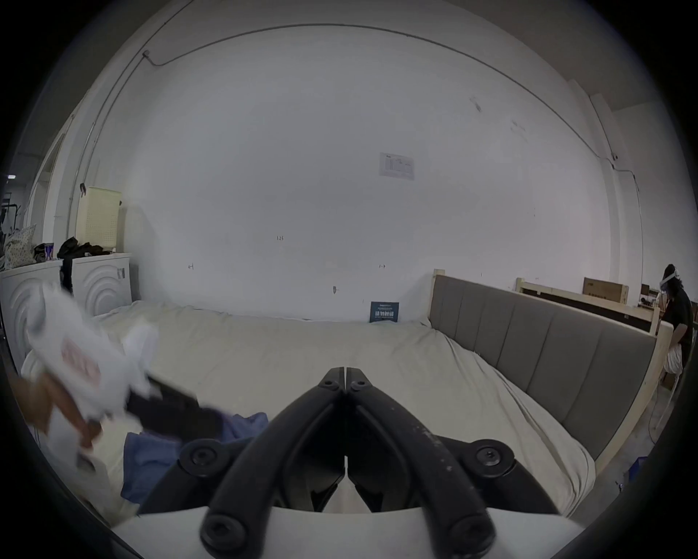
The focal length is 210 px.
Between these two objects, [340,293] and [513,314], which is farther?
[340,293]

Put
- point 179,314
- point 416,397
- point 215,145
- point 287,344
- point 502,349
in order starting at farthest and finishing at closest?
point 215,145
point 179,314
point 287,344
point 502,349
point 416,397

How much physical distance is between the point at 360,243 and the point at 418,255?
36.3 cm

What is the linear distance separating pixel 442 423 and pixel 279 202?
1.254m

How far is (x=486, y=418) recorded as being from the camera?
0.363 metres

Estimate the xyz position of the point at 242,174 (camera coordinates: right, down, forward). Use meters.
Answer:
(-0.668, -0.658, 1.067)

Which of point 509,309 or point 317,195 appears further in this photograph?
point 317,195

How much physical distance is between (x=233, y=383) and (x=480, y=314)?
87.3 centimetres

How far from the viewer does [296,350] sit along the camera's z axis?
75.2cm

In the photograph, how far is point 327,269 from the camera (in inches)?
46.46

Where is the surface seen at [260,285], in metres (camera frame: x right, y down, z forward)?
(-0.529, 0.032, 1.160)

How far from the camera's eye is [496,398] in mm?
417

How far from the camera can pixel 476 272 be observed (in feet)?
4.111

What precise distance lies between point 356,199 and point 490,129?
136.1 cm

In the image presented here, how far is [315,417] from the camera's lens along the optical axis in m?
0.065

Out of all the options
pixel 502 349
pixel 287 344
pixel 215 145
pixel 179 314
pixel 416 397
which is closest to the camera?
pixel 416 397

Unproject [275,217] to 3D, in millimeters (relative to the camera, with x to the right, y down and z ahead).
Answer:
(-432, -366, 1121)

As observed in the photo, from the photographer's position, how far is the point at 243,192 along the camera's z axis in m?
1.084

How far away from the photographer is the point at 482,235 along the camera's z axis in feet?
4.018

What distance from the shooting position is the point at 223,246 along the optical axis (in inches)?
43.89

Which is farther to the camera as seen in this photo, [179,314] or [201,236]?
[201,236]

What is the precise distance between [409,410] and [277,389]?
35.8 cm

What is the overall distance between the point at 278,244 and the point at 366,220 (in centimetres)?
53.0
